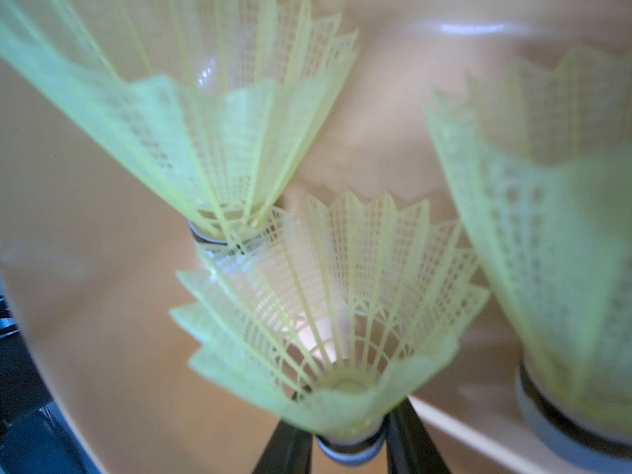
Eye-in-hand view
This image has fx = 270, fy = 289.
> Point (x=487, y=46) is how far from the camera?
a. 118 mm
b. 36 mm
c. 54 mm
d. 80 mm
c
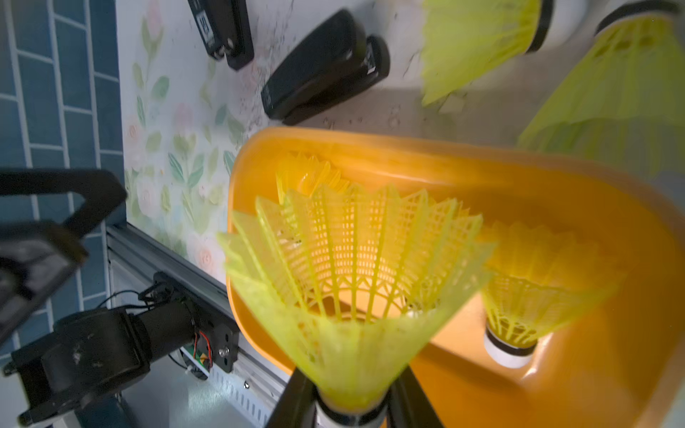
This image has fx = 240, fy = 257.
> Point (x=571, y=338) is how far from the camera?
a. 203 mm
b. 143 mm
b
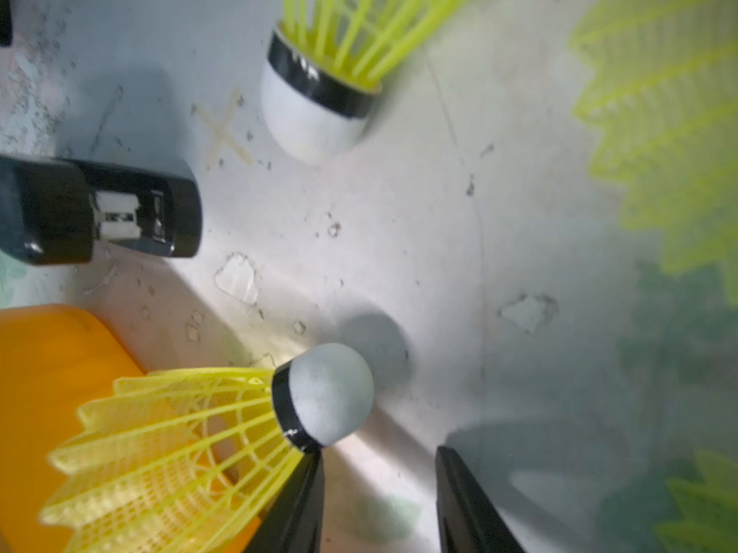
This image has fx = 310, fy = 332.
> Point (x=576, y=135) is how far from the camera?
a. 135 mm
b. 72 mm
b
